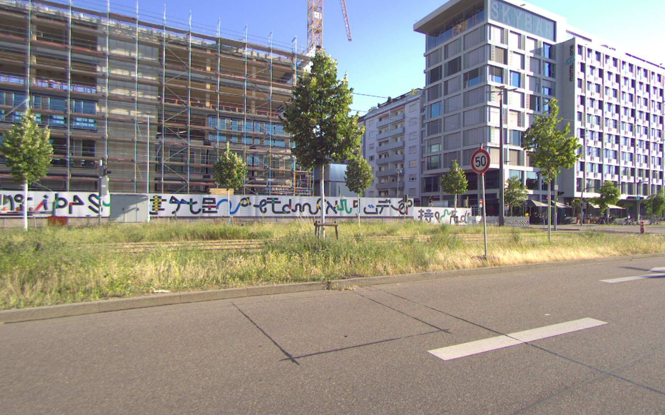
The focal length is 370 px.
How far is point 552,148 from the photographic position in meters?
14.4

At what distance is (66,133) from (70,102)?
353 centimetres

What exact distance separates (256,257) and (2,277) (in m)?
4.08

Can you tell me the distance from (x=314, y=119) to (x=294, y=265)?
4.42 meters

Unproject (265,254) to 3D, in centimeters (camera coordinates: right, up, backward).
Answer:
(-147, -100, -817)

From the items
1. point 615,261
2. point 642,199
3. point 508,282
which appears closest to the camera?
point 508,282

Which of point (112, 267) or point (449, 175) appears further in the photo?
point (449, 175)

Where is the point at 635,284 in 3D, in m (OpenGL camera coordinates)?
(5.92, -1.46, -7.33)

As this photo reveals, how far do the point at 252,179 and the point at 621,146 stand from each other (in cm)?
7212

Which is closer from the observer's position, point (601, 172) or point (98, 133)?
point (98, 133)

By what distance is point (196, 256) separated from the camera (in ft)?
29.1

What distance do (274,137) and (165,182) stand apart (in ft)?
47.0

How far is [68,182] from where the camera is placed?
36.2m

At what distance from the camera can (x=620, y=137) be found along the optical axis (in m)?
73.7

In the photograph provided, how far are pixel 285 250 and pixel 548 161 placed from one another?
11161 millimetres

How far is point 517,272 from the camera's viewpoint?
8.26 metres

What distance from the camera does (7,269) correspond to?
244 inches

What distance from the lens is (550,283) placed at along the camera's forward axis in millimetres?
7231

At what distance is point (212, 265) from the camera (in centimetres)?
733

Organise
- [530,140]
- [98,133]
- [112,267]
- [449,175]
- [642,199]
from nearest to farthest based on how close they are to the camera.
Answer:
[112,267] → [530,140] → [449,175] → [98,133] → [642,199]

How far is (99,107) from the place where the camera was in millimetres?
37648

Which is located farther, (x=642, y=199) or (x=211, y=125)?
(x=642, y=199)

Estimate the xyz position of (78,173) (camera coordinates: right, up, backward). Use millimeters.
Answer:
(-25510, 3275, -36801)
